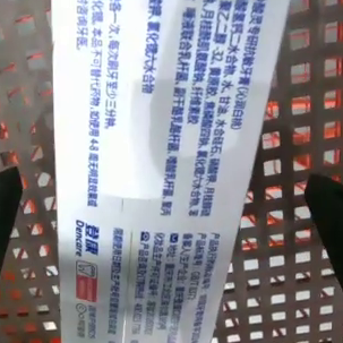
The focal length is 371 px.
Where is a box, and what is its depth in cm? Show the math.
Location: (158, 182)
Edge pixels: (57, 189), (247, 189)
Size in the image = 247 - 57 = 190 px
True size ≈ 4.2 cm
Depth = focal length · true size / size in the image = 371 · 4.2 / 190 = 8.2 cm
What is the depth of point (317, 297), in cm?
17.2
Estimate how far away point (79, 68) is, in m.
0.071
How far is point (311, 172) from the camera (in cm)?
14.6
